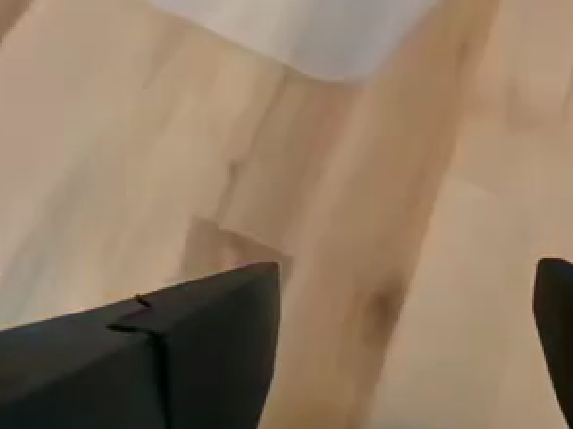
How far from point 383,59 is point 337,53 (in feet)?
0.069

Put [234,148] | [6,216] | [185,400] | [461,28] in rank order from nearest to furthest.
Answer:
1. [185,400]
2. [6,216]
3. [234,148]
4. [461,28]

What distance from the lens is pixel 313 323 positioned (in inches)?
8.93

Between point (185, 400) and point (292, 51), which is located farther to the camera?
point (292, 51)

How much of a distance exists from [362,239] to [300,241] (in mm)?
24

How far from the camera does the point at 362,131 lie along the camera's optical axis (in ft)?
0.828

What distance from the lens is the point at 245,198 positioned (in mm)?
236

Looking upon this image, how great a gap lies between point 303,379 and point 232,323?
0.474 feet

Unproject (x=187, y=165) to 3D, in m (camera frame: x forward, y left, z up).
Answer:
(0.236, 0.036, 0.018)

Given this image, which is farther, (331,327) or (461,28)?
(461,28)

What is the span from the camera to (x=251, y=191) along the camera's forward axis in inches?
9.34

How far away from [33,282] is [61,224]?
0.021 meters

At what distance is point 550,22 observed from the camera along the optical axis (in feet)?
0.941

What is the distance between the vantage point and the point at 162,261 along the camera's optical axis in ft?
0.737

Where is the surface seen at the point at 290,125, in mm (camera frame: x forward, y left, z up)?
(248, -2, 35)

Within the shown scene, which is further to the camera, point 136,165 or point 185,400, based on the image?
point 136,165

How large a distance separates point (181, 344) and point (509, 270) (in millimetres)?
200

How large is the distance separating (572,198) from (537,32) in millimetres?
84

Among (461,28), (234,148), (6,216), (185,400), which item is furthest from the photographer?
(461,28)

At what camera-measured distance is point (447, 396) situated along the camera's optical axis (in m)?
0.227

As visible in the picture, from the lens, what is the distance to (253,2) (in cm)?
24.4

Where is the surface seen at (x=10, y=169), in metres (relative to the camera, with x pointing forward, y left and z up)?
(0.225, 0.094, 0.016)

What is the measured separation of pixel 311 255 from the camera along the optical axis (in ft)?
0.768
